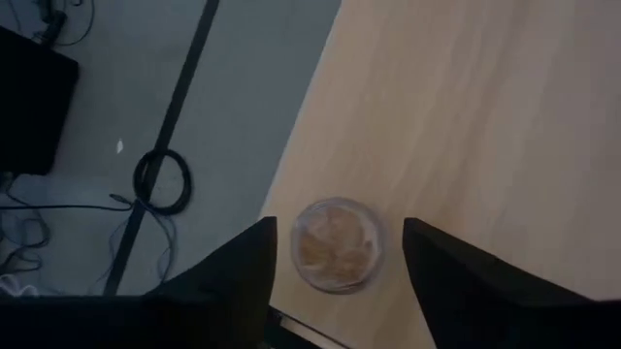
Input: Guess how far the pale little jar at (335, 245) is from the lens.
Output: Close to 0.17 m.
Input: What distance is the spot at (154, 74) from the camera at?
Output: The depth is 1.43 m.
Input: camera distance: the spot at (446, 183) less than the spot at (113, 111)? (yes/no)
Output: Yes.
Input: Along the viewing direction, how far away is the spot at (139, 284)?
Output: The spot at (139, 284) sits about 1.30 m away.
